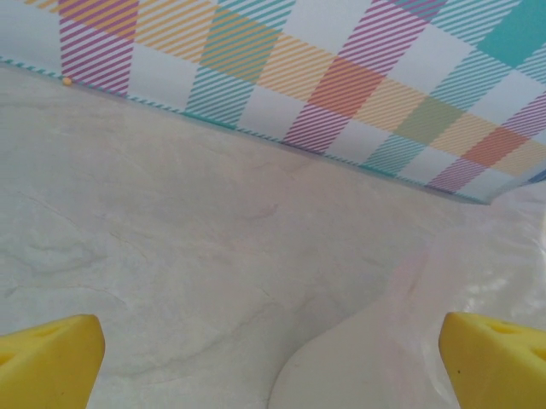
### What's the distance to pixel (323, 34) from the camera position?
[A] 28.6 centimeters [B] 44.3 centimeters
[B]

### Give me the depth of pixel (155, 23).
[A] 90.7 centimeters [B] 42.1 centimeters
[B]

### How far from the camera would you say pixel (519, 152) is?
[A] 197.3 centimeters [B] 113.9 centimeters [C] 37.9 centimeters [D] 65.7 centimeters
[D]

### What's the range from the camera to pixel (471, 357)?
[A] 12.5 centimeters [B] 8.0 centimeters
[B]

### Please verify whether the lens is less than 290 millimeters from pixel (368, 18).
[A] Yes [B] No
[B]

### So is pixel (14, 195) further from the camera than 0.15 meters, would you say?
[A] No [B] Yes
[B]

